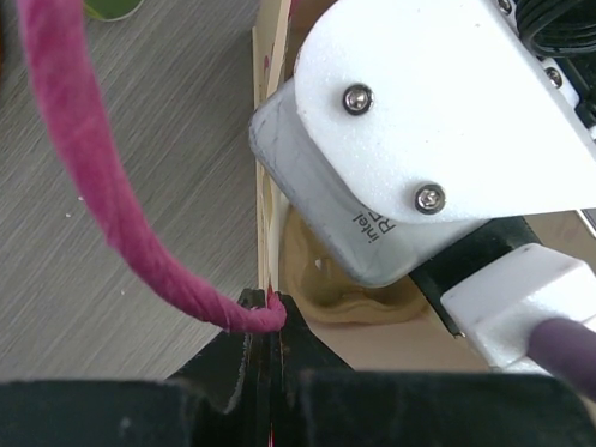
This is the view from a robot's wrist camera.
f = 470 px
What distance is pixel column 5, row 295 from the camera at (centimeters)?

35.4 cm

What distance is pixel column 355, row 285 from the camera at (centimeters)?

34.6 cm

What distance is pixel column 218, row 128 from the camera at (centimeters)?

36.3 cm

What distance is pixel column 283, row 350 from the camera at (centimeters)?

9.3 cm

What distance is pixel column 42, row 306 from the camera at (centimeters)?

35.9 cm

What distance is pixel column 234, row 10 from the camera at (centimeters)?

35.4 cm

